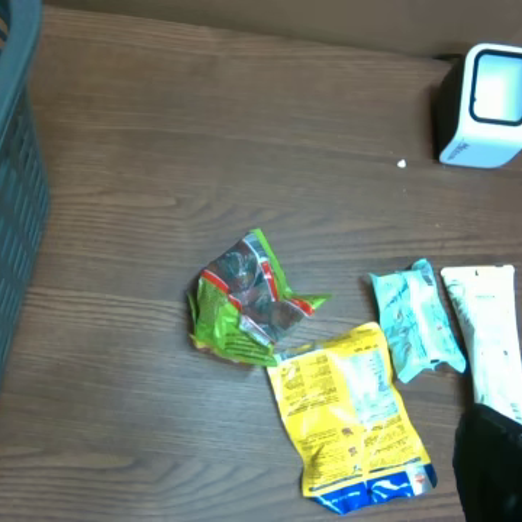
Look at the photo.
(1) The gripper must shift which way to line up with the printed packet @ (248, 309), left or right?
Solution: right
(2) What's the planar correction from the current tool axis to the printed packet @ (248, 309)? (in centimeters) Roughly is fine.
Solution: right by 5 centimeters / down by 18 centimeters
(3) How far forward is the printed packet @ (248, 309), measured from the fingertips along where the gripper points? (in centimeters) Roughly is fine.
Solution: 33 centimeters
